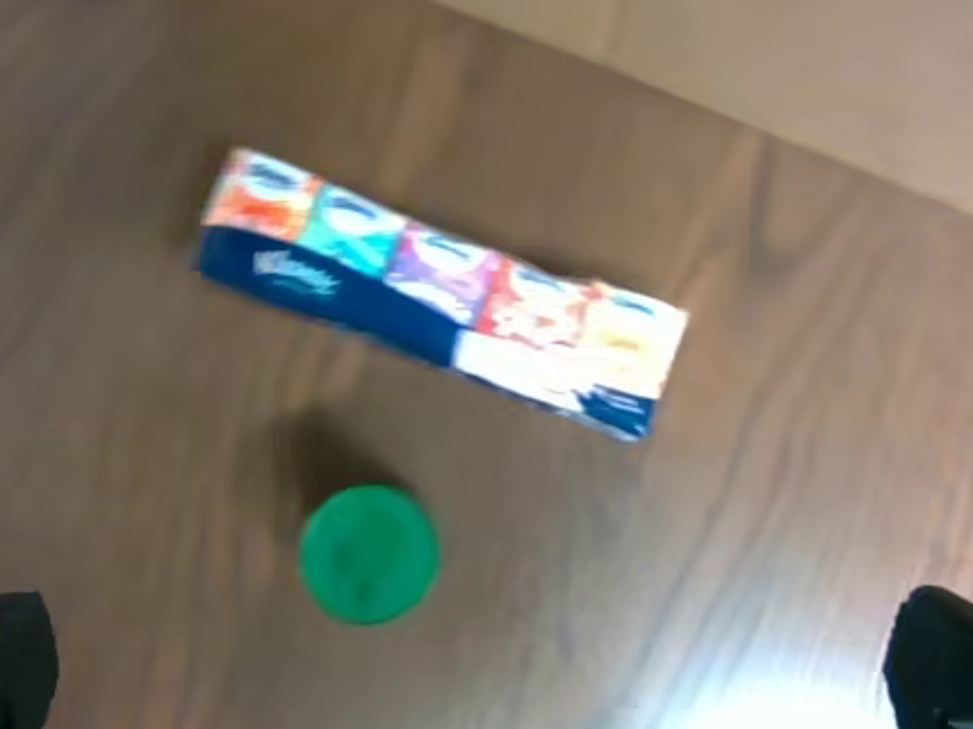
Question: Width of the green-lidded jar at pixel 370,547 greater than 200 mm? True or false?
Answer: false

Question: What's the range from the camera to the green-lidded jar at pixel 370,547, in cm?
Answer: 35.3 cm

